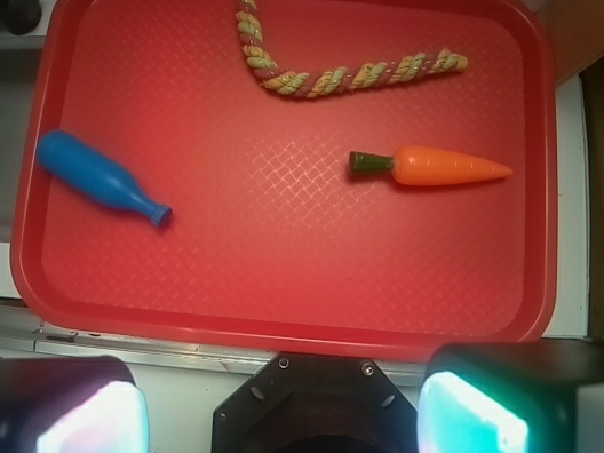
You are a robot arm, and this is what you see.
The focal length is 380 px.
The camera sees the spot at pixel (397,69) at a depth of 31.0cm.
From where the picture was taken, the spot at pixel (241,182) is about 29.9cm away.
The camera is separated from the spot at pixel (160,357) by 28.0cm.
